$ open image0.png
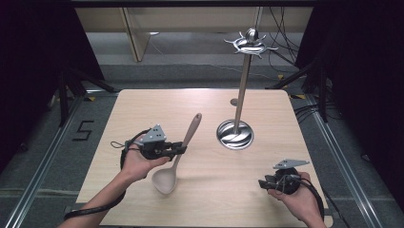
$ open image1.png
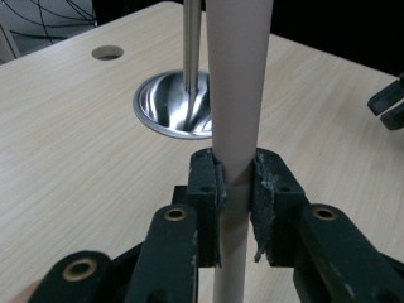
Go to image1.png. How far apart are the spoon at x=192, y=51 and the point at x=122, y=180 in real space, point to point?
6.6 inches
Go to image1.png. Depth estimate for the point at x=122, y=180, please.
10.8 inches
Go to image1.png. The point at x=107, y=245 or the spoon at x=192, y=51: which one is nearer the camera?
the point at x=107, y=245
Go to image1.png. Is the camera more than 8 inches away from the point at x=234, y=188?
no
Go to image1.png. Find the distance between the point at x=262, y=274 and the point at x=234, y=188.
6.0 inches
